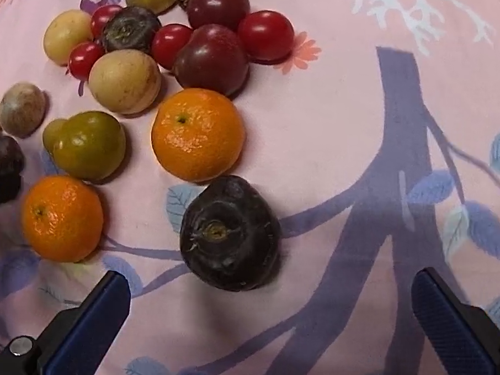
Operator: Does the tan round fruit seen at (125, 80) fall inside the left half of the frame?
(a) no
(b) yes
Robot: b
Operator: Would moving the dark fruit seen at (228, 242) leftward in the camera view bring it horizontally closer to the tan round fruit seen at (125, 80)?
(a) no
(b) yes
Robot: b
